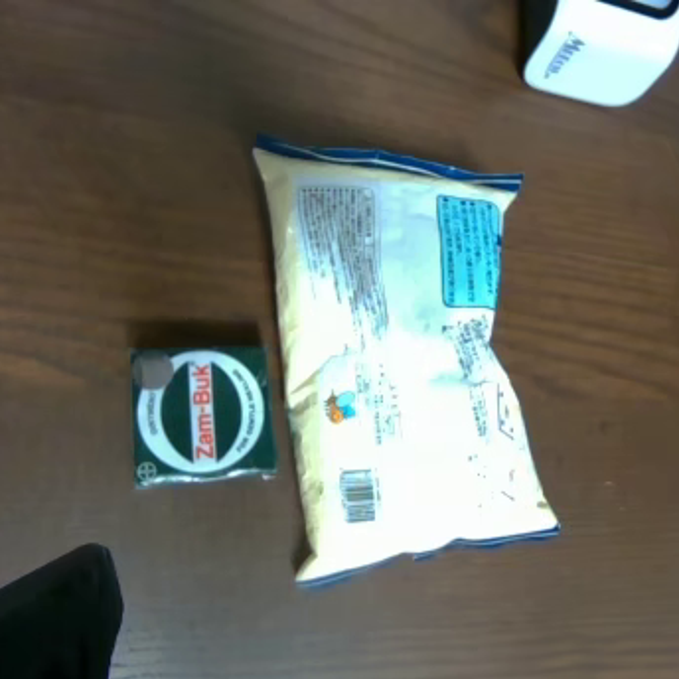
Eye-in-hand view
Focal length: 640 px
Query: Fingertips to the small green square Zam-Buk tin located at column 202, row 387: how far?
Options: 48.8 cm | 22.4 cm | 10.3 cm
Result: 22.4 cm
Query: Tell me how much farther the gripper must advance to line up with the snack bag located at column 421, row 484.
Options: 28.0 cm | 44.2 cm | 11.2 cm | 17.7 cm
Result: 17.7 cm
Query: lateral delta fingertips to the snack bag located at column 421, row 484
Measure in centimetres.
Result: 0.1 cm right
